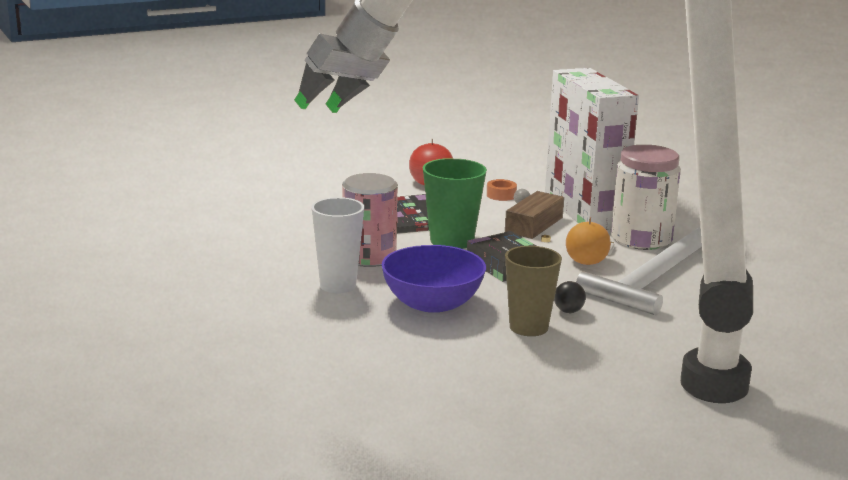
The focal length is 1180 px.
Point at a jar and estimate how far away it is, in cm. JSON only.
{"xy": [646, 196], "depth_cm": 162.5}
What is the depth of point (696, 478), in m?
1.14
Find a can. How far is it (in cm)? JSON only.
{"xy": [375, 214], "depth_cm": 155.1}
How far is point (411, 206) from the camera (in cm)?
176.7
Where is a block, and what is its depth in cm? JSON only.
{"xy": [534, 214], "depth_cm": 167.9}
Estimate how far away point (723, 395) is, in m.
1.27
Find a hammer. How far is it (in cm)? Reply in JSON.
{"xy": [641, 277], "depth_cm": 152.1}
